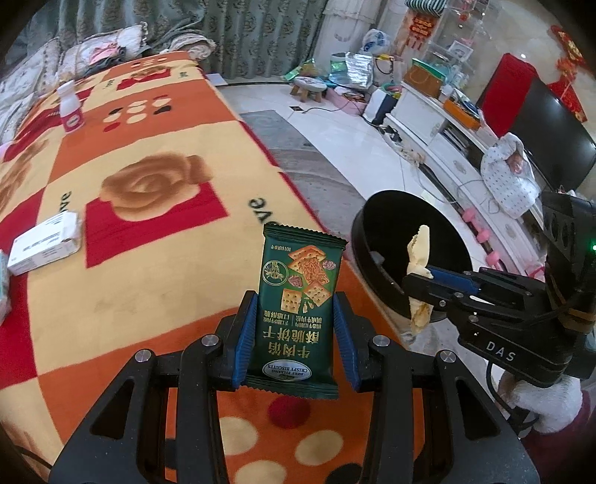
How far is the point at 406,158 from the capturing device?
1405 mm

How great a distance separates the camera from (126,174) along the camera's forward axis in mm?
213

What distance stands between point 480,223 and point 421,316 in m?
1.475

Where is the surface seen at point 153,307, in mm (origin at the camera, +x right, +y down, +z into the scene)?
(-111, 50, 151)

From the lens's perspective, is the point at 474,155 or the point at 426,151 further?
the point at 426,151

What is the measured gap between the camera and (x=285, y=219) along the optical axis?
226 millimetres

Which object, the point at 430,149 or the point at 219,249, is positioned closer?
the point at 219,249

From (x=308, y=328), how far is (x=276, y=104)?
1702 mm

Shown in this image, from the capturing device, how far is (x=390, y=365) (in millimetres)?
63

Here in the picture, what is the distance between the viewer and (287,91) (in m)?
1.649

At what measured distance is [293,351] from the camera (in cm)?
10.3

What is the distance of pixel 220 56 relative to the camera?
4.533 feet

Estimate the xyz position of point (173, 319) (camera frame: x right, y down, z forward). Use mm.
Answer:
(-93, 58, 151)

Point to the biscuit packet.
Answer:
[300,294]

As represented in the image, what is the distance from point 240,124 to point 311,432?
379 millimetres

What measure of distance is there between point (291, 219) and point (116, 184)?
21.2cm

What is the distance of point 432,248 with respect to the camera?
34.9 centimetres

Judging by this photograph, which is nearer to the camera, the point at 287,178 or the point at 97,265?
the point at 97,265
